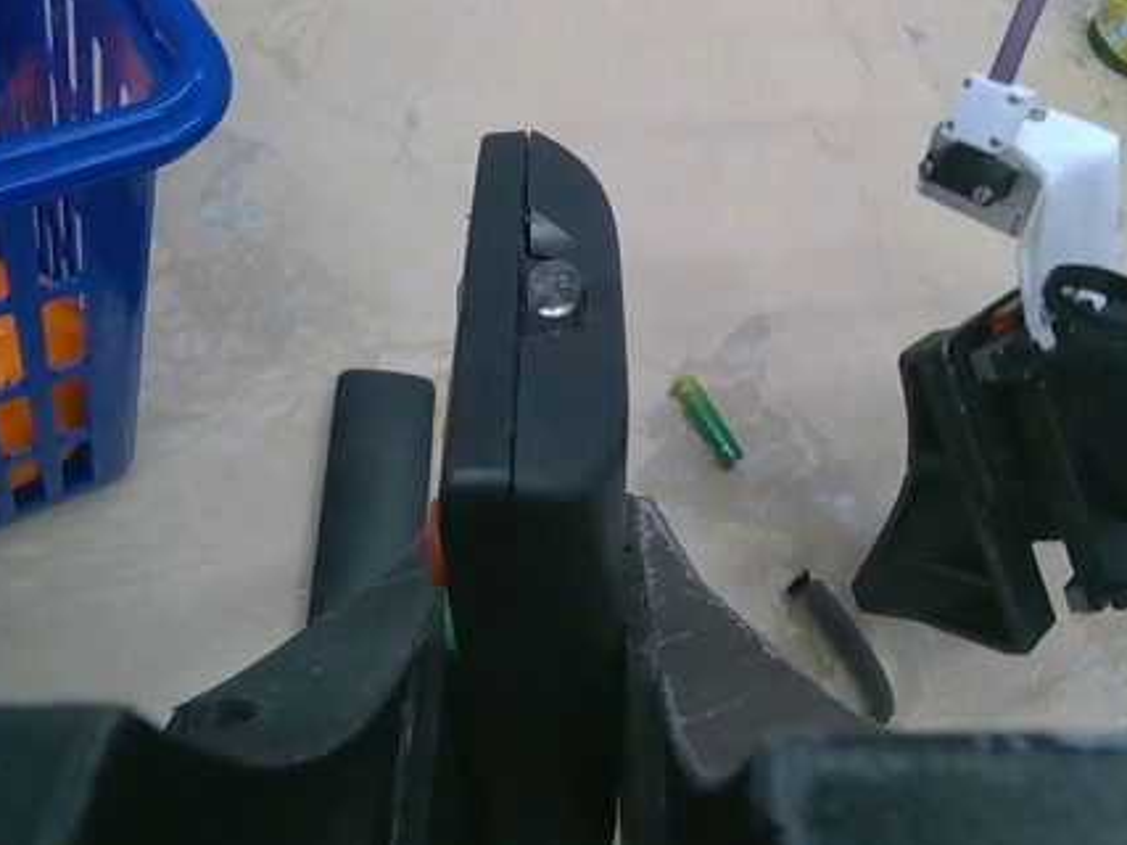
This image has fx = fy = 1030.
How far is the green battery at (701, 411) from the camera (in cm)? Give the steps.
Real span ≈ 4.4 cm
Endpoints: (678, 376), (735, 462)
Span in the image = sqrt((735 - 678)^2 + (462 - 376)^2) = 103 px
Distance from the camera = focal length * real span / span in the image = 1030 * 4.4 / 103 = 44.0 cm
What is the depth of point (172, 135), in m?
0.193
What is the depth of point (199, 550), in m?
0.354
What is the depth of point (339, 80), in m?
0.485
